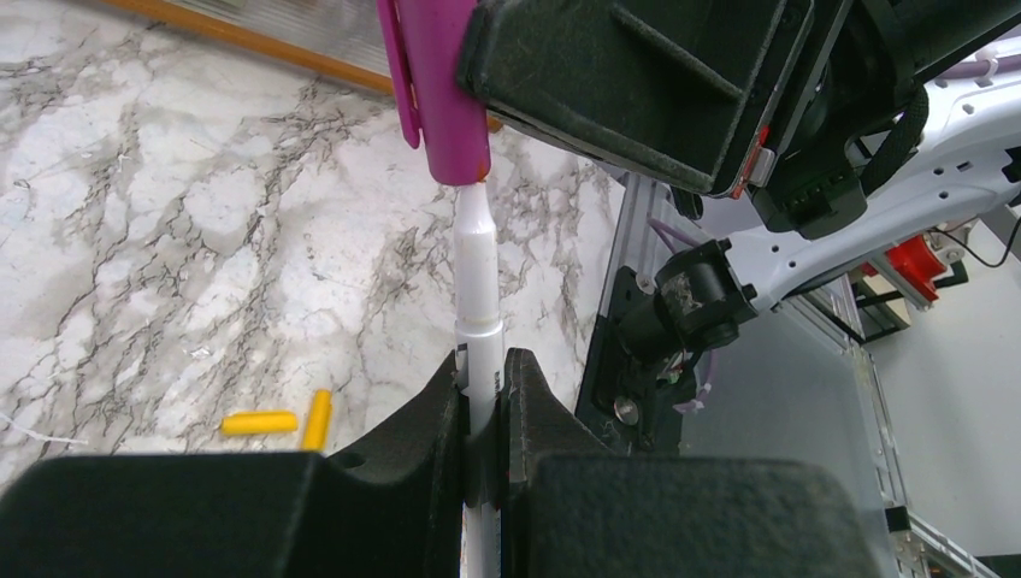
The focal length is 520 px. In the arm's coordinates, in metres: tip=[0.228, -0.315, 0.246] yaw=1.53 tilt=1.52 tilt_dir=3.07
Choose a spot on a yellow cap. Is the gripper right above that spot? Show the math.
Yellow cap: at (249, 422)
Where the gripper would land: (290, 523)
Offset right in the picture ≈ -0.038 m
Offset up in the picture ≈ 0.050 m
Picture right, in the arm's axes = (cos(yaw), sin(yaw)) = (cos(1.53), sin(1.53)) = (0.041, 0.999)
Picture up, in the arm's axes = (-sin(yaw), cos(yaw)) = (-0.999, 0.041)
Move = offset right × picture right + offset up × picture up = -0.038 × (0.041, 0.999) + 0.050 × (-0.999, 0.041) = (-0.052, -0.036) m
Target = tip + move = (0.228, -0.315) + (-0.052, -0.036) = (0.176, -0.351) m
Distance to move = √((-0.052)² + (-0.036)²) = 0.063 m
Lined up (within 0.02 m)? 0.063 ≥ 0.02, so no
